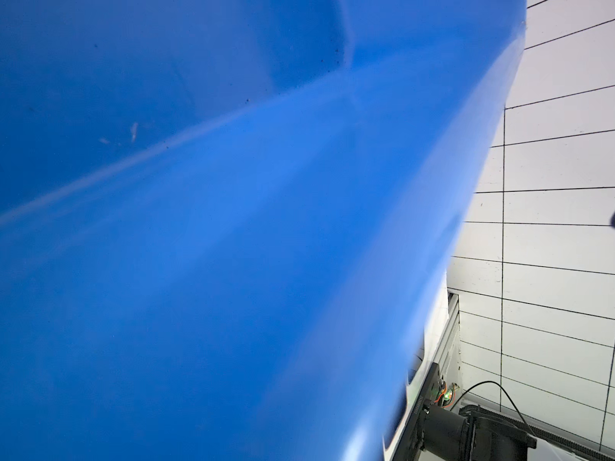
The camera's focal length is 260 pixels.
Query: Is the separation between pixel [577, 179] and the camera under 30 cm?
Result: No.
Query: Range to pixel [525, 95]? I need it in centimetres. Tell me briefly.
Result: The depth is 43.6 cm.
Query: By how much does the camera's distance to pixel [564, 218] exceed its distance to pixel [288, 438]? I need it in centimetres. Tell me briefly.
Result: by 38.8 cm
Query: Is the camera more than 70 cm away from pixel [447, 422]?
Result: No.
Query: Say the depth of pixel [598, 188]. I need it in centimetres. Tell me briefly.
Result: Maybe 42.0 cm.
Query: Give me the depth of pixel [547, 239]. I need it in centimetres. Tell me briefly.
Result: Pixel [547, 239] sits about 48.0 cm away.
